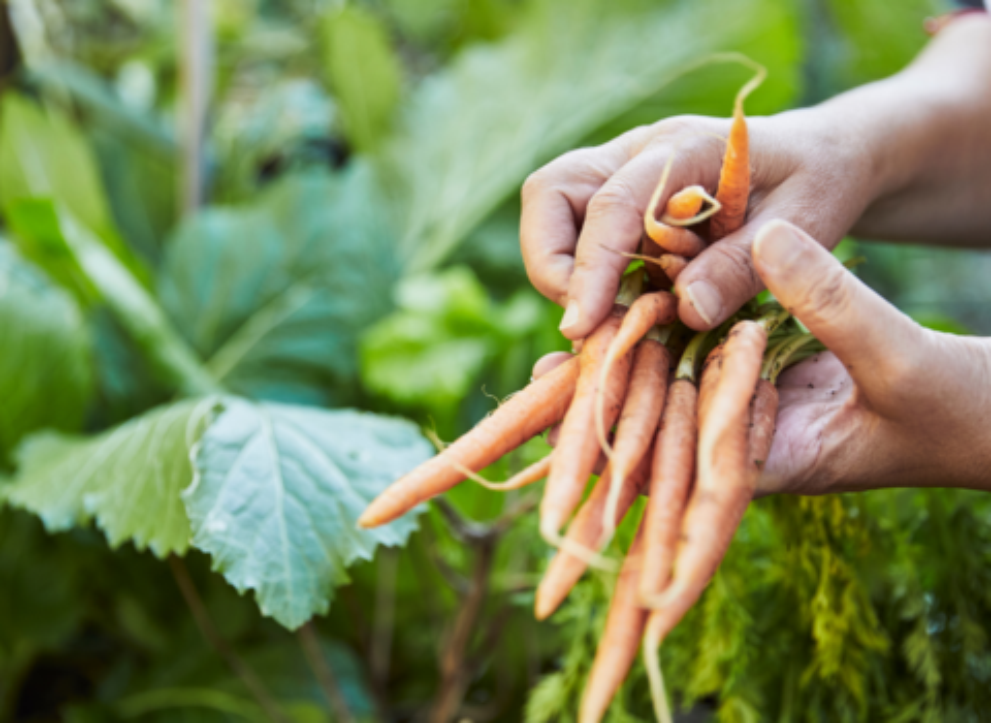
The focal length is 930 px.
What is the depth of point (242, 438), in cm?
38.5
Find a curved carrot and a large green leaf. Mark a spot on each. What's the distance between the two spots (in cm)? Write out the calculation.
Curved carrot: at (717, 476), depth ≈ 27.3 cm
Large green leaf: at (296, 498), depth ≈ 36.9 cm
Gap in the image plane ≈ 14.6 cm
Depth gap = 36.9 − 27.3 = 9.6 cm
Distance = √(gap in the image plane² + depth gap²) = √(14.6² + 9.6²) = 17.5 cm
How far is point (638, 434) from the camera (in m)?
0.29
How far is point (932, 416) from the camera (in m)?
0.28
